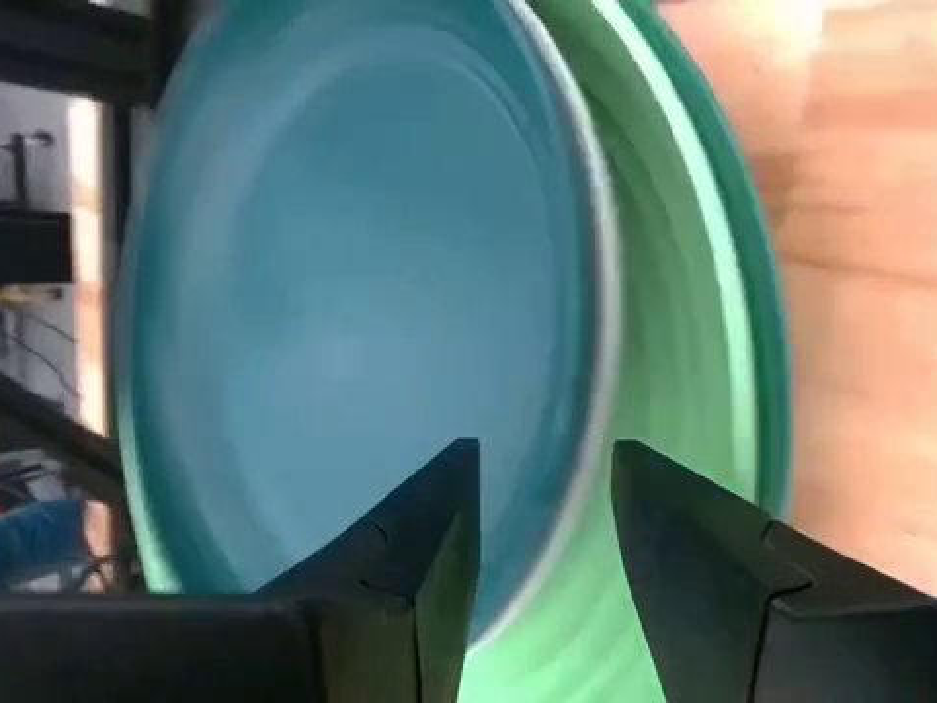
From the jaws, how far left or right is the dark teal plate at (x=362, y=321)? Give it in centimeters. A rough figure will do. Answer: About 5 cm to the left, I think.
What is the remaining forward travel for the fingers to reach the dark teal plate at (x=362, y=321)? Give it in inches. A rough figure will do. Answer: About 3 in along the axis.
